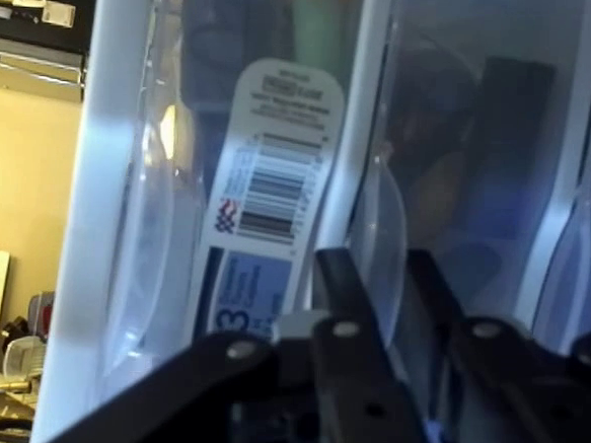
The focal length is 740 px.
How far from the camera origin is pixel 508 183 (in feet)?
0.604

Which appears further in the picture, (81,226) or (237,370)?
(81,226)

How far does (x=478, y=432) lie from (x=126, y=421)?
0.054 m

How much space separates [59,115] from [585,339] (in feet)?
12.867

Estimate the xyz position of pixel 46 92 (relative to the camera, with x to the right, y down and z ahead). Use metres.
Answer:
(-1.267, -0.653, 3.708)

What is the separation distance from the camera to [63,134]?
379.7 centimetres

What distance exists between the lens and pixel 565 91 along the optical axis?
7.17 inches

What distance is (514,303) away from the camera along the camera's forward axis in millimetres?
184

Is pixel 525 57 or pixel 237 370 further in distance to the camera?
pixel 525 57

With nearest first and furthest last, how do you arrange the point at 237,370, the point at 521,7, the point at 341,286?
the point at 237,370 < the point at 341,286 < the point at 521,7

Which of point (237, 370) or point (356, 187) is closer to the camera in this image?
point (237, 370)

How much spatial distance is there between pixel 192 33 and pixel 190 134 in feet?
0.073

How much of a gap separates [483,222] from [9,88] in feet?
12.850

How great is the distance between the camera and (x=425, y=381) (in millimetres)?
146

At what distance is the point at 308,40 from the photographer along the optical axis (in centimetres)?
16.9

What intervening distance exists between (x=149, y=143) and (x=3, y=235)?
3.827 meters

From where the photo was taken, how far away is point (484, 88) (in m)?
0.182

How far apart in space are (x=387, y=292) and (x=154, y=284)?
0.053 metres

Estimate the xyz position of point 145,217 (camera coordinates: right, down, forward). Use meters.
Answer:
(-0.034, -0.001, 0.166)

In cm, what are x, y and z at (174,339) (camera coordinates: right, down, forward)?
(-2.8, 2.7, 16.8)

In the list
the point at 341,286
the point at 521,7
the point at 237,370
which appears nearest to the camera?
the point at 237,370

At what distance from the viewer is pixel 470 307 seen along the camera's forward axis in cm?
18.3

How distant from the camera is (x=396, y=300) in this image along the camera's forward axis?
0.561ft
